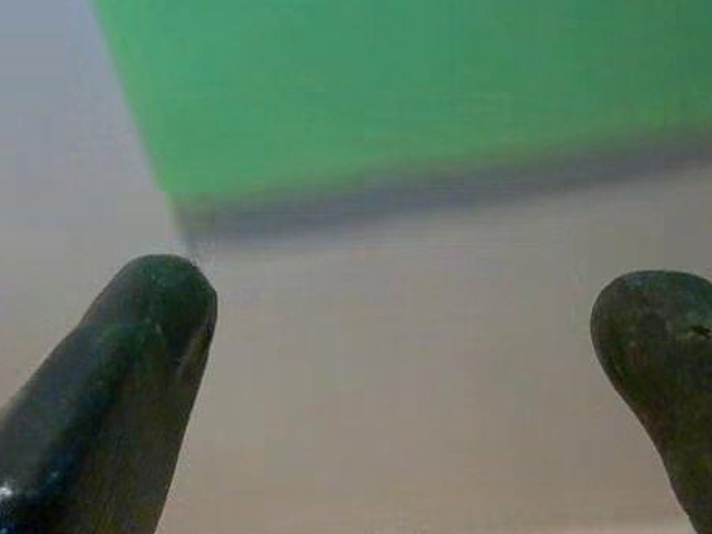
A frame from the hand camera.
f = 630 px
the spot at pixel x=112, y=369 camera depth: 68 mm
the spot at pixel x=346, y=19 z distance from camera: 394 mm
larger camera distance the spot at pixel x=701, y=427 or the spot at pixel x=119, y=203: the spot at pixel x=119, y=203
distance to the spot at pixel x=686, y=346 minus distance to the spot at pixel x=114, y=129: -375 mm
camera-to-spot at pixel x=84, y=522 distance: 61 mm
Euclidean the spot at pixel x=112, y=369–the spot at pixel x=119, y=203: 453 mm
